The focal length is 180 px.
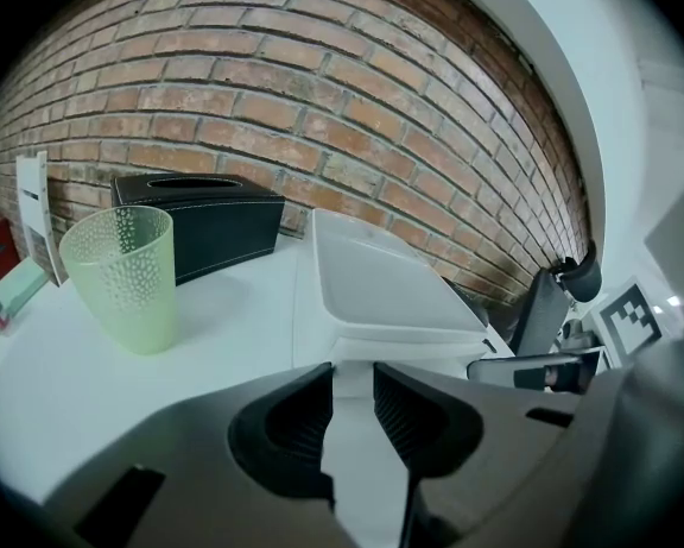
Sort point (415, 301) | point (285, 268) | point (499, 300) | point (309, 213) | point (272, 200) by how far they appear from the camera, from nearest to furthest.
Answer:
1. point (415, 301)
2. point (272, 200)
3. point (285, 268)
4. point (309, 213)
5. point (499, 300)

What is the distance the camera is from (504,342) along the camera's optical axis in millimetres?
333

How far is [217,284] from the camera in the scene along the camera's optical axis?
7.34 inches

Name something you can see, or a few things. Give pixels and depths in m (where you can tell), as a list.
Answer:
- green dotted cup [121, 278]
- black tissue box [200, 220]: 0.147 m

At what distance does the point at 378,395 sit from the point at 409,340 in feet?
0.157

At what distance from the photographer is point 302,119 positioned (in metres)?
0.246

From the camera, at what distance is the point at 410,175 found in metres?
0.324

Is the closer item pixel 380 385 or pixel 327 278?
pixel 380 385

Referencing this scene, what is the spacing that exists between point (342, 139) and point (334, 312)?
312 mm

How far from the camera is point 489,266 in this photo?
50.7 centimetres

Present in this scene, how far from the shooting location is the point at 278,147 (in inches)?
10.54

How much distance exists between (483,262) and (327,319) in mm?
615

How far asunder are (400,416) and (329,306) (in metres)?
0.074

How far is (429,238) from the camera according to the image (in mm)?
414

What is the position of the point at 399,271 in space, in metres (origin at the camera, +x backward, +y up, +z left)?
(-0.206, 0.003, -0.068)

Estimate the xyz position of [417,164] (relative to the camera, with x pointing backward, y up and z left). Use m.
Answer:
(-0.313, 0.223, -0.151)

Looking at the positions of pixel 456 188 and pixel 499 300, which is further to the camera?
pixel 499 300

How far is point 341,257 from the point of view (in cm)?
17.5
